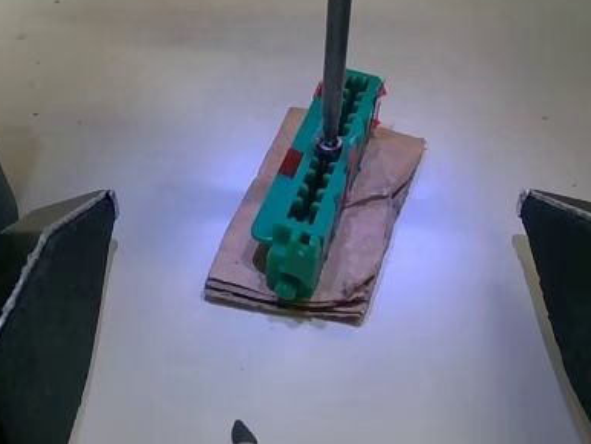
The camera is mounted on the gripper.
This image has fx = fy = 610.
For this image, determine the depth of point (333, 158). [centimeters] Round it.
11 centimeters.
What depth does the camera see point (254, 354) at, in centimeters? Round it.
It's roughly 10 centimeters from the lens.
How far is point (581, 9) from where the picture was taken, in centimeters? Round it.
18 centimeters from the camera.
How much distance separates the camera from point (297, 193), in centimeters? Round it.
11 centimeters from the camera.
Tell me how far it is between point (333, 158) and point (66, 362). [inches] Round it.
About 2 inches, straight-line.
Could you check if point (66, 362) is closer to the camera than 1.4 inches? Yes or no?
no
